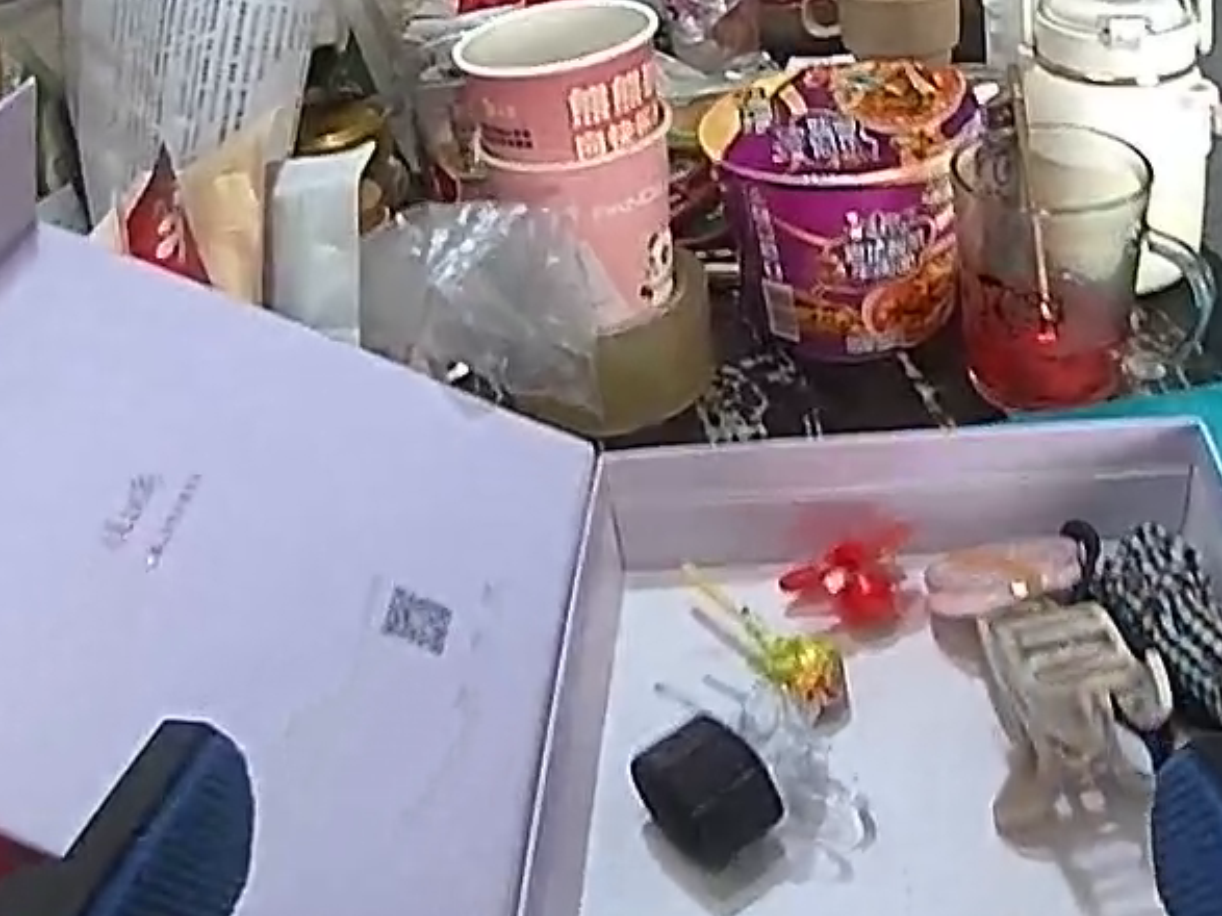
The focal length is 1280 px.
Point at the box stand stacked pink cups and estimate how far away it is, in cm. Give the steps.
Pixel: (561, 140)
Edge pixels: (466, 161), (666, 153)
Span in pixels = √((666 - 466)² + (161 - 153)²) = 200 px
Actual span ≈ 8.4 cm
Depth = focal length × actual span / span in pixels = 1280 × 8.4 / 200 = 53.8 cm
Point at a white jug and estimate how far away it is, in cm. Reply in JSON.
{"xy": [1112, 61], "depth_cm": 55.3}
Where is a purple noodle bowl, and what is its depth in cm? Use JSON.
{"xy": [852, 207], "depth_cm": 55.4}
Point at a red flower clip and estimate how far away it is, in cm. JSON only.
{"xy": [848, 579], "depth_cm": 44.2}
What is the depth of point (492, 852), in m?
0.311
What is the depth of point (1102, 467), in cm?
44.4
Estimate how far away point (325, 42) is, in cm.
61.5
